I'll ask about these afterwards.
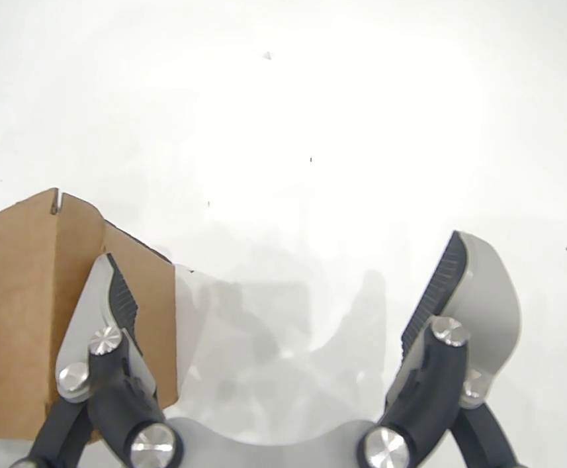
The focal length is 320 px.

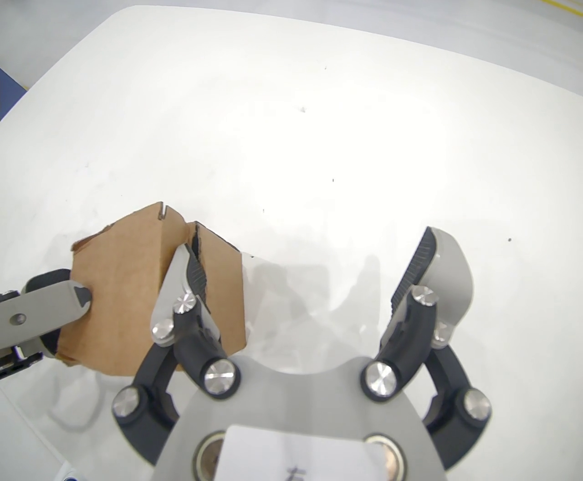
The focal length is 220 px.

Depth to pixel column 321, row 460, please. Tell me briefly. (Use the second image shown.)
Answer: Roughly 43 mm.
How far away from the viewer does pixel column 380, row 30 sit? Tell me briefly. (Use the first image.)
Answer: Looks like 271 mm.
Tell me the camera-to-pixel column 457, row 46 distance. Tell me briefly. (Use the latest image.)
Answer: Its depth is about 1318 mm.
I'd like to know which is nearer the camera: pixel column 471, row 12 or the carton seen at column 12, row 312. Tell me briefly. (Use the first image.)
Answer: The nearer one is the carton seen at column 12, row 312.
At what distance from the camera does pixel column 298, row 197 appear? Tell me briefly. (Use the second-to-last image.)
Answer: 217 mm, roughly.
